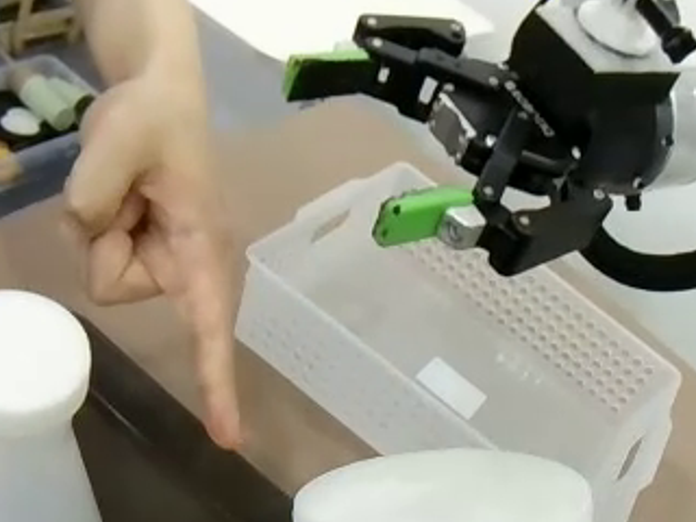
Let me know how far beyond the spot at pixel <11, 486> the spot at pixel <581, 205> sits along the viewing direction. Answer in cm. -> Along the optical axis, the spot at pixel <581, 205> lies beyond the spot at pixel <11, 486> by 7.4cm.
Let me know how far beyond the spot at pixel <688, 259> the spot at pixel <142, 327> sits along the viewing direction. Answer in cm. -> Along the optical axis, the spot at pixel <142, 327> lies beyond the spot at pixel <688, 259> by 14.1cm.
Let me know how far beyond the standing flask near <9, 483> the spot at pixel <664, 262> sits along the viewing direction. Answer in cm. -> Along the optical axis, the spot at pixel <664, 262> lies beyond the standing flask near <9, 483> by 12.9cm.
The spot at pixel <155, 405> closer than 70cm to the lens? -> Yep
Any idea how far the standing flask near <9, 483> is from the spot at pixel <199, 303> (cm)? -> A string stretched from the standing flask near <9, 483> to the spot at pixel <199, 303> would measure 14.6cm.
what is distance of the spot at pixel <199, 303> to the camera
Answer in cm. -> The spot at pixel <199, 303> sits 37.8cm from the camera.
